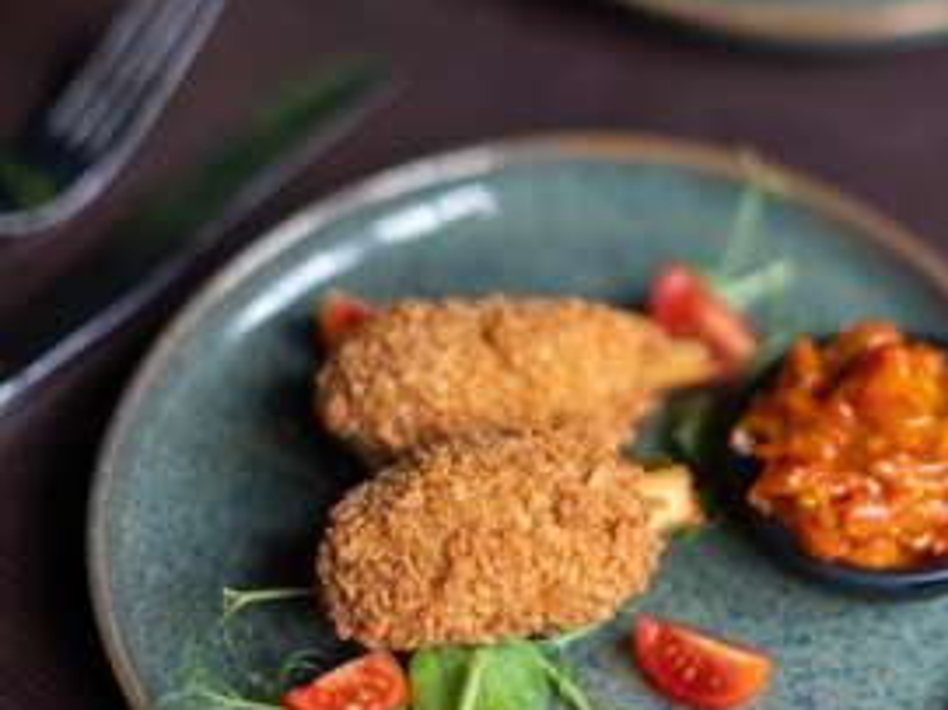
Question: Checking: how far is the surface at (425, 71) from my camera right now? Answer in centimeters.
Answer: approximately 97.7 centimeters

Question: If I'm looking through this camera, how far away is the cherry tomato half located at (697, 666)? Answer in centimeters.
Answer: approximately 79.8 centimeters

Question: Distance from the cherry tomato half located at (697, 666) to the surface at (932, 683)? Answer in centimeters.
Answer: approximately 5.5 centimeters

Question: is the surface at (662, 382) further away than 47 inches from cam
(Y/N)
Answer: N

